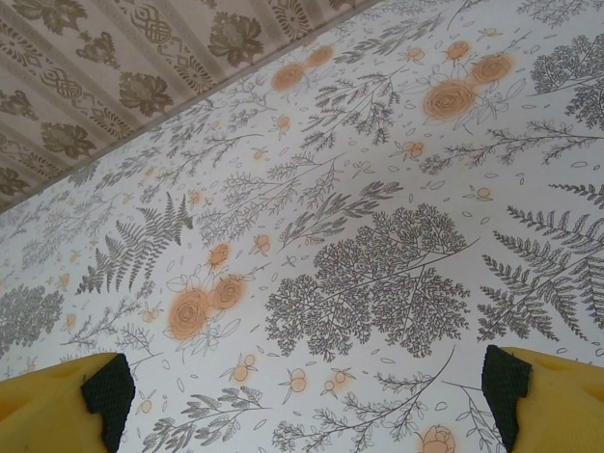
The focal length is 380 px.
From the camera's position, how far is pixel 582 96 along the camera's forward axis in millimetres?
260

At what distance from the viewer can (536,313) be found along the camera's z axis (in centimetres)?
21.5

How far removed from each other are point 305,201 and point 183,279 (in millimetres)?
133

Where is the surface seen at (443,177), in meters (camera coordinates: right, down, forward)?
(0.105, -0.036, 0.279)

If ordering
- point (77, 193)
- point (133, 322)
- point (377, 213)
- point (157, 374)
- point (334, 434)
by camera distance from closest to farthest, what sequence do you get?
1. point (334, 434)
2. point (377, 213)
3. point (157, 374)
4. point (133, 322)
5. point (77, 193)

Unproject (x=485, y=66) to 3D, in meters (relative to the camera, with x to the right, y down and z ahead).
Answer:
(0.151, -0.131, 0.306)

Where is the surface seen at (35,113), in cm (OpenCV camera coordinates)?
(-34.8, -14.8, 48.6)

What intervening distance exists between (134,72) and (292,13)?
0.682ft

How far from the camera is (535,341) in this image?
8.24 inches

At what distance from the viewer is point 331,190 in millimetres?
318

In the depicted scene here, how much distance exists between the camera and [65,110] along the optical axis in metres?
0.49

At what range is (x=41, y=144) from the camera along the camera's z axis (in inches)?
20.68

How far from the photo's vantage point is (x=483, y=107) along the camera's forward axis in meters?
0.29

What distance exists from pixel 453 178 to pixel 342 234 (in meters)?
0.09

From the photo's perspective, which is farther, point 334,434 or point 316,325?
point 316,325

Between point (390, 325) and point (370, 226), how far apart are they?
7.5 centimetres

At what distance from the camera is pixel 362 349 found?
24.9 centimetres

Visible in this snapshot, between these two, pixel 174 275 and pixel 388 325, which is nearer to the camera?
pixel 388 325

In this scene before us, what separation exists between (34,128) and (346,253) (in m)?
0.48

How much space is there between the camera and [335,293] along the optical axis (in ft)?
0.90

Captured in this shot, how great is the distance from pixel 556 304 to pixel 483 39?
23.2 cm

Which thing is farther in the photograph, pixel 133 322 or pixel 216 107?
pixel 216 107

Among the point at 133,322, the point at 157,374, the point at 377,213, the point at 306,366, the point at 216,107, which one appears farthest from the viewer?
the point at 216,107
